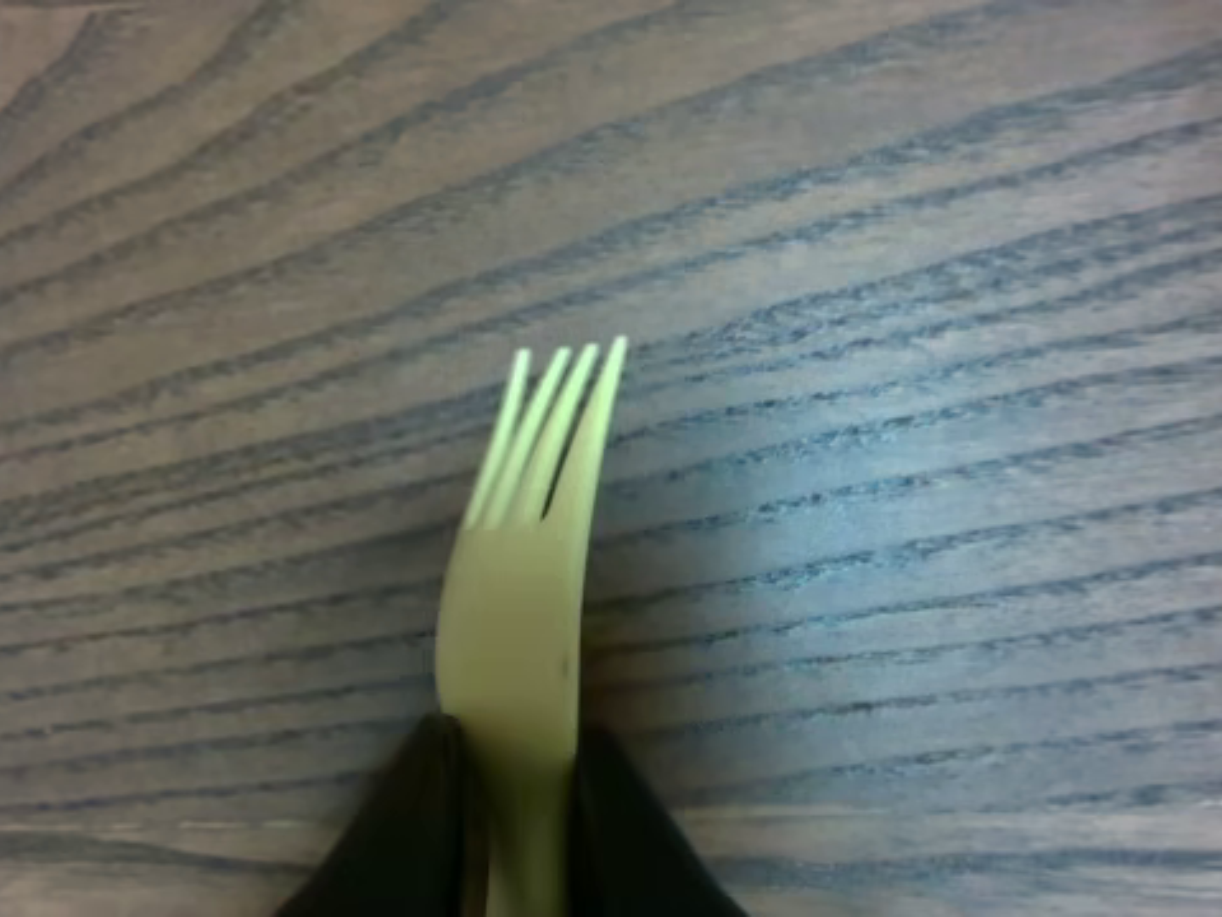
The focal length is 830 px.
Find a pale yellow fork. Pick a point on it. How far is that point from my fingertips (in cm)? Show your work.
Where the fingertips would meet: at (516, 753), depth: about 9.5 cm
Pale yellow fork: at (512, 587), depth: about 10.3 cm
Forward = object depth - fingertip depth = 10.3 - 9.5 = 0.8 cm
Right of the fingertips: about -0.1 cm
Down from the fingertips: about -1.8 cm
Total distance = sqrt(forward^2 + right^2 + down^2) = sqrt(0.8^2 + (-0.1)^2 + (-1.8)^2) = 2.0 cm
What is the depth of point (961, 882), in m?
0.092
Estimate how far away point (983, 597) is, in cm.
9.7
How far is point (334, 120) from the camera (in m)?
0.119
